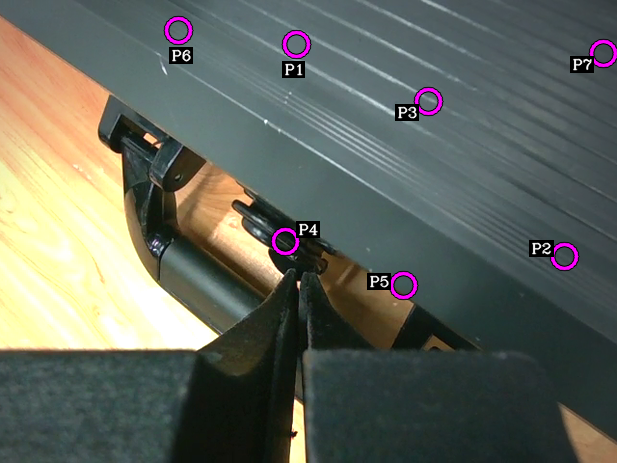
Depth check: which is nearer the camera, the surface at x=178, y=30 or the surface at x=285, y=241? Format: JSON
{"value": "surface at x=178, y=30"}
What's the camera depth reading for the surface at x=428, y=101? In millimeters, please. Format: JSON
{"value_mm": 67}
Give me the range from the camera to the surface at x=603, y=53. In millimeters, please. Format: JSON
{"value_mm": 61}
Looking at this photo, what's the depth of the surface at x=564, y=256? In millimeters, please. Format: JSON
{"value_mm": 59}
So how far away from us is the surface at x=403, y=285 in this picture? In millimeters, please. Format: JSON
{"value_mm": 70}
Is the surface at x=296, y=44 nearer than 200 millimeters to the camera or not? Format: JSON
{"value": true}
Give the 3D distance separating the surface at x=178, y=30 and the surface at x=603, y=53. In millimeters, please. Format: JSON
{"value_mm": 74}
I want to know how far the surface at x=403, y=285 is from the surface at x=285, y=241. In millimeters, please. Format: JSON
{"value_mm": 55}
